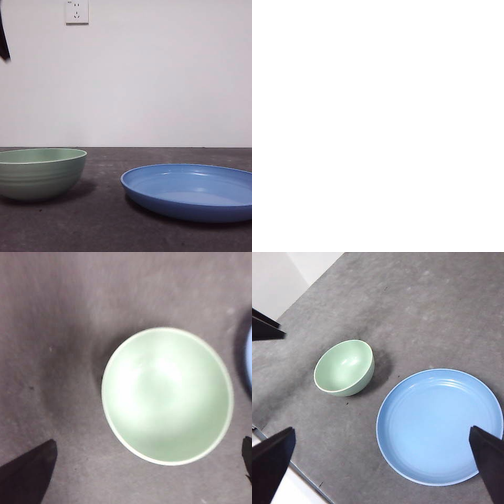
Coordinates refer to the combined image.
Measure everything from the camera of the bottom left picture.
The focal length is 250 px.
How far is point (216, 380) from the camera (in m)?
0.28
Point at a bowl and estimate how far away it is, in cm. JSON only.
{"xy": [167, 396], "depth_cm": 30.1}
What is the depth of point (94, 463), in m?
0.27
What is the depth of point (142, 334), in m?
0.26
